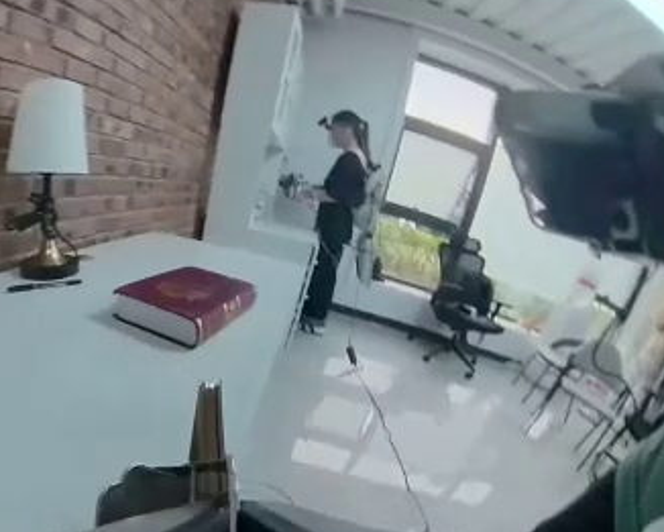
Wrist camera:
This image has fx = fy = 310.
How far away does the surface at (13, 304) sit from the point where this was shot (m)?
Close to 0.312m.
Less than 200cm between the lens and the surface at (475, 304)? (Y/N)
N.
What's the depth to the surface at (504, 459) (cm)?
It's about 152.8cm away.
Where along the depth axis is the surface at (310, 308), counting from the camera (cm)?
Approximately 217.9cm.
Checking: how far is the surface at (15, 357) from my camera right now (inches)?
Estimated at 8.7in.
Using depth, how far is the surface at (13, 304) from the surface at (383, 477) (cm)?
Just about 140.7cm.
